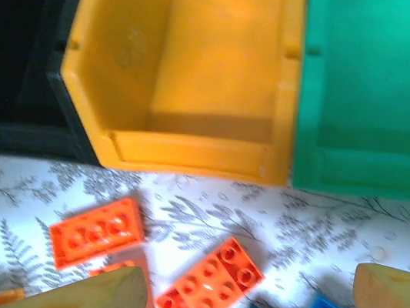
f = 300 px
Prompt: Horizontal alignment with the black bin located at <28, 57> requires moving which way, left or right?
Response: left

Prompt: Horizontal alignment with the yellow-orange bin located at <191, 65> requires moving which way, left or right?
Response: left

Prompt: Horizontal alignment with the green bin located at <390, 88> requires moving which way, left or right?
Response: right

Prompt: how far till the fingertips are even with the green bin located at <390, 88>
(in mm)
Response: ~136mm

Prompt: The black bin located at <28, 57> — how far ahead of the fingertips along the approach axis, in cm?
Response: ~20.0cm

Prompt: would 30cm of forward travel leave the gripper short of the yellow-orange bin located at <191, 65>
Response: no

